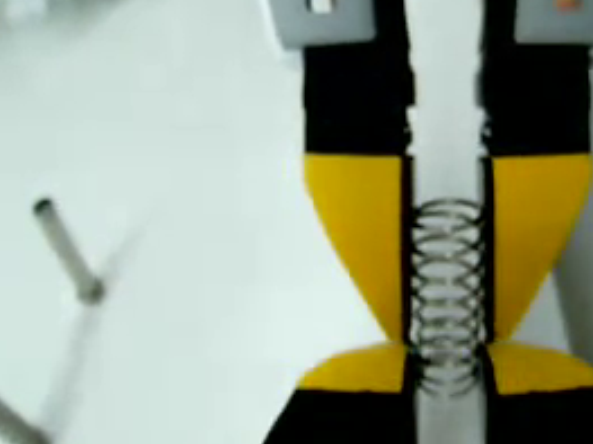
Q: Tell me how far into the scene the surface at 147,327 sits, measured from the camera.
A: Roughly 214 millimeters.
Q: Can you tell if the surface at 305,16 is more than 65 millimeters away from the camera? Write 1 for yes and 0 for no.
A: 1
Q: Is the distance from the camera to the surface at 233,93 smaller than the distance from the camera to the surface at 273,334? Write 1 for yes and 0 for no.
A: 0
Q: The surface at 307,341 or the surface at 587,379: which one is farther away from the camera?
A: I think the surface at 307,341.
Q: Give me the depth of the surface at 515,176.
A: 86 millimeters from the camera.
